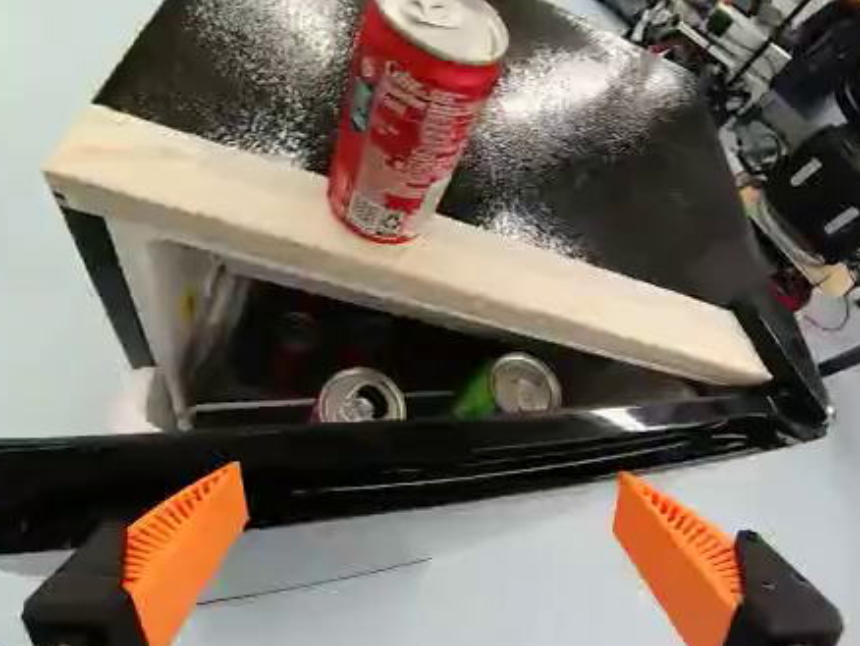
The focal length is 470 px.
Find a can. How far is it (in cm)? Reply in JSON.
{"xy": [430, 40], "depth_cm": 16.9}
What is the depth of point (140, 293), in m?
0.29
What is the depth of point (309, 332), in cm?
57.5
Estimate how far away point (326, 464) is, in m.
0.19
